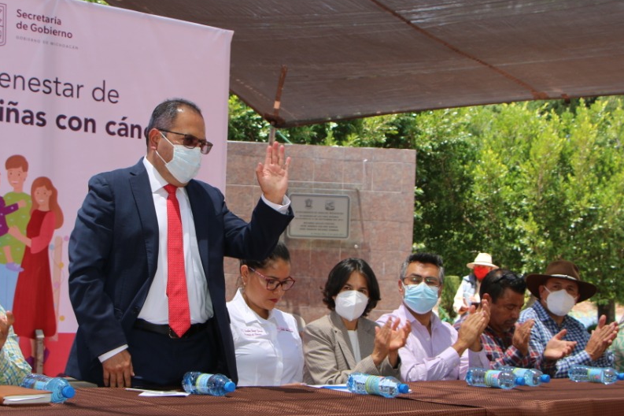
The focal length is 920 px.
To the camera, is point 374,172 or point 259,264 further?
point 374,172

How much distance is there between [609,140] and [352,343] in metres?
12.7

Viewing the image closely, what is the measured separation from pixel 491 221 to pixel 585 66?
8993mm

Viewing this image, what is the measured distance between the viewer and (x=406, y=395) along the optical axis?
9.14ft

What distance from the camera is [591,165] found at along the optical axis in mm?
14671

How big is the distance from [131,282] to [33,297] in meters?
1.04

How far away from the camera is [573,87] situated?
6058 mm

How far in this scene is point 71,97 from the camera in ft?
12.6

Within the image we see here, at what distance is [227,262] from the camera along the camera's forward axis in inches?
268

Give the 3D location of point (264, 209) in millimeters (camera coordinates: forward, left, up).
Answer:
(3012, 159, -4)

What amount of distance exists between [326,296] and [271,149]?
142 centimetres

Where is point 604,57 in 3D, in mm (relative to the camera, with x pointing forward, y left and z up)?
(5450, -1698, 871)

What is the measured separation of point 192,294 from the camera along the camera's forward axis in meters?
3.00

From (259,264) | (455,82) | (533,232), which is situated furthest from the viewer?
(533,232)

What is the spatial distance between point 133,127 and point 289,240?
3.08m

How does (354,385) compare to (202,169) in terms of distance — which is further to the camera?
(202,169)

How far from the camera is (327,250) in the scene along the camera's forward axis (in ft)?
23.1

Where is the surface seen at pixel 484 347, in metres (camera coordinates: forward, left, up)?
(4.38, -0.81, -0.66)

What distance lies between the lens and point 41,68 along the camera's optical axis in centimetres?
375

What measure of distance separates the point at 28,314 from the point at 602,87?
3.96 meters

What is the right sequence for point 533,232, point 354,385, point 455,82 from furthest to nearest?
1. point 533,232
2. point 455,82
3. point 354,385

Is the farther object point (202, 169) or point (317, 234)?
point (317, 234)

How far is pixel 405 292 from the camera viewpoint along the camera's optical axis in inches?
167
